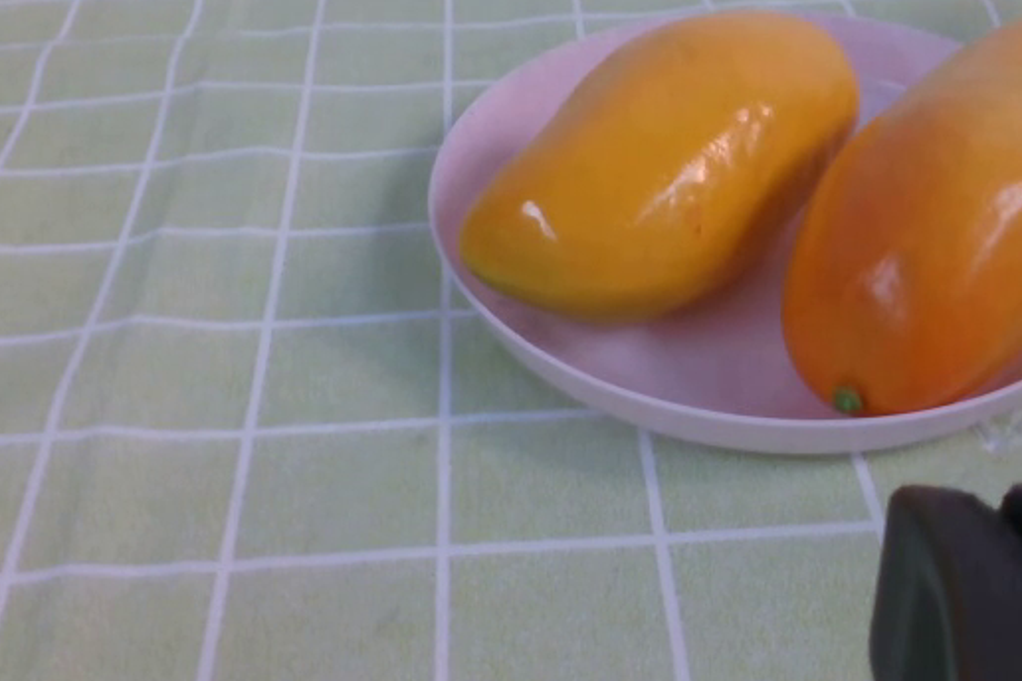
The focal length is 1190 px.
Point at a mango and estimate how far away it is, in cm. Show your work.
Location: (688, 149)
Opposite edges: (577, 85), (760, 255)
Span in the image = sqrt((760 - 577)**2 + (255 - 85)**2) = 250 px
True span ~ 6.3 cm
Distance = focal length * true span / span in the image = 1190 * 6.3 / 250 = 30.0 cm
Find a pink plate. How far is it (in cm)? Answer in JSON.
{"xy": [706, 375], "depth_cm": 29.0}
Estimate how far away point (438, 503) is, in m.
0.267
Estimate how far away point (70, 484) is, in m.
0.277
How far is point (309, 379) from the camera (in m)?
0.299
